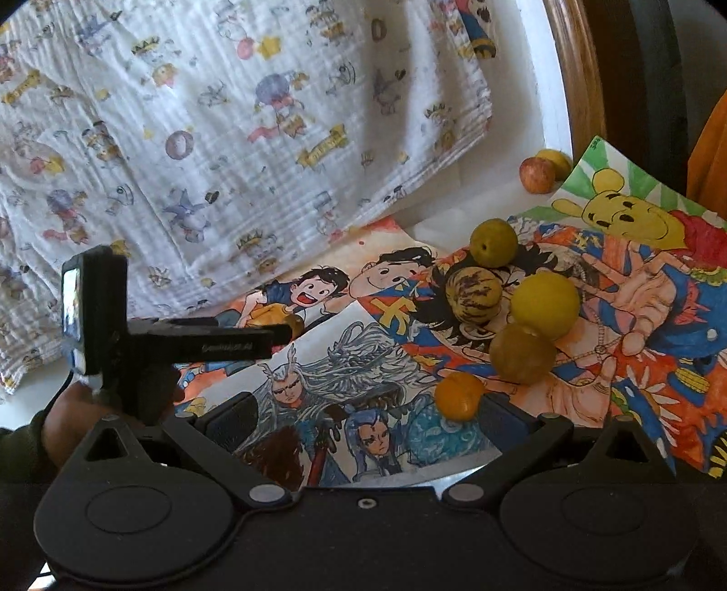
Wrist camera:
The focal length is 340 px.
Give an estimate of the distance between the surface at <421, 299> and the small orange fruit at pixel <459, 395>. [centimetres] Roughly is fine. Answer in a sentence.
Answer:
Going straight from the surface at <421, 299> to the small orange fruit at pixel <459, 395> covers 15 centimetres.
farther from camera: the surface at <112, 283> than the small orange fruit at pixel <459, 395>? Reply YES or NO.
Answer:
NO
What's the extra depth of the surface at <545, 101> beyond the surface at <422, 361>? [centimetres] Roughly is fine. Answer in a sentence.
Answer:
The depth of the surface at <545, 101> exceeds that of the surface at <422, 361> by 18 centimetres.
